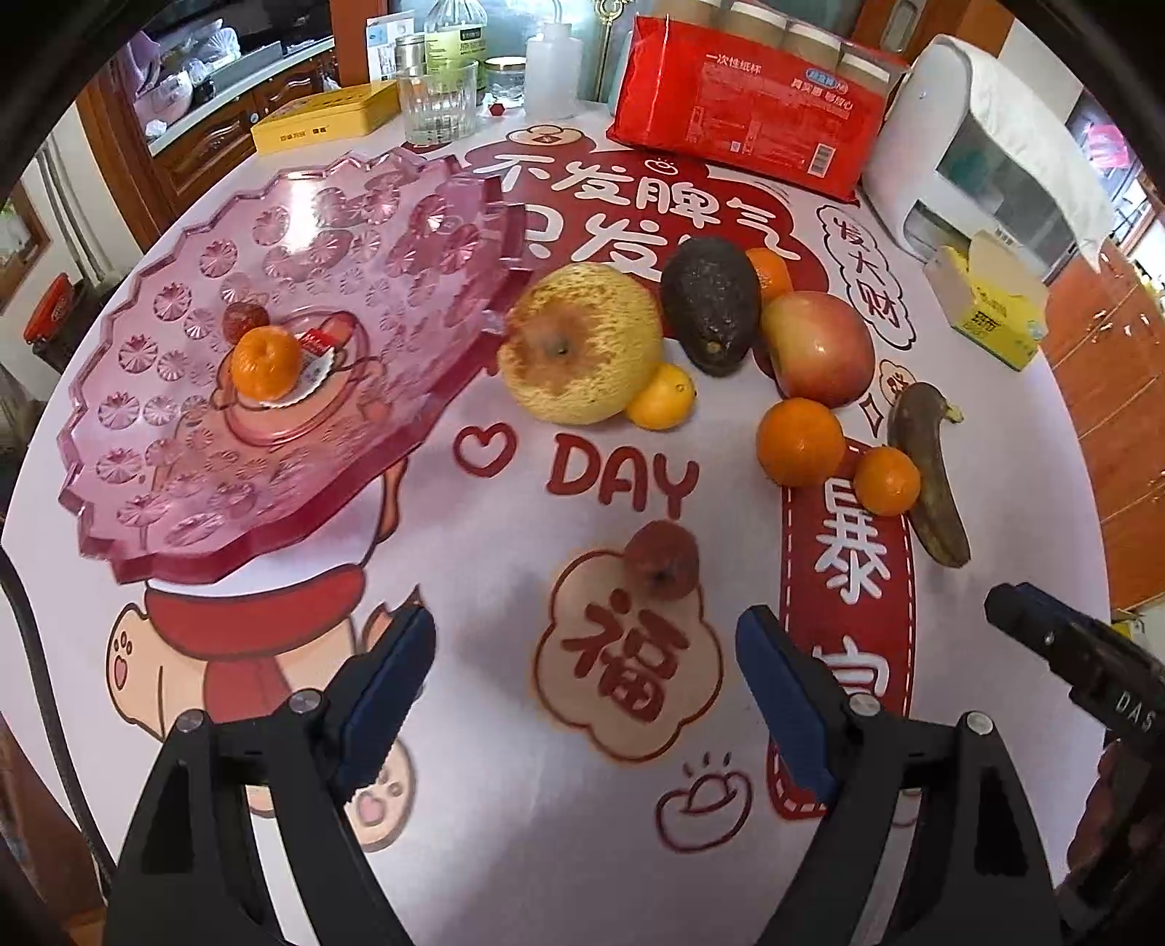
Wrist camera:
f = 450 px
If the small reddish fruit near <663, 557> rolls and bumps the small dark red fruit near <237, 321>, does the small dark red fruit near <237, 321> get pushed right or left as the camera sees it? left
Which would be the incorrect pick if the instruction was 'take the one on the right in this view', the small dark red fruit near <237, 321> or the small reddish fruit near <663, 557>? the small dark red fruit
